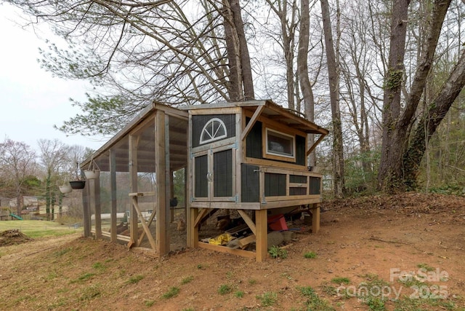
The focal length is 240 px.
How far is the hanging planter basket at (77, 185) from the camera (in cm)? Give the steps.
Edge pixels: (69, 185), (85, 184)
Physical size ≈ 39.7 cm
Size in the image = √((85 - 69)² + (185 - 184)²) = 16 px
Depth = focal length × physical size / size in the image = 240 × 39.7 / 16 = 595.5 cm
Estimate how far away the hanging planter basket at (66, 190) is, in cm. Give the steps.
Edge pixels: (59, 189), (72, 189)
Physical size ≈ 34.1 cm
Size in the image = 72 - 59 = 13 px
Depth = focal length × physical size / size in the image = 240 × 34.1 / 13 = 629.5 cm
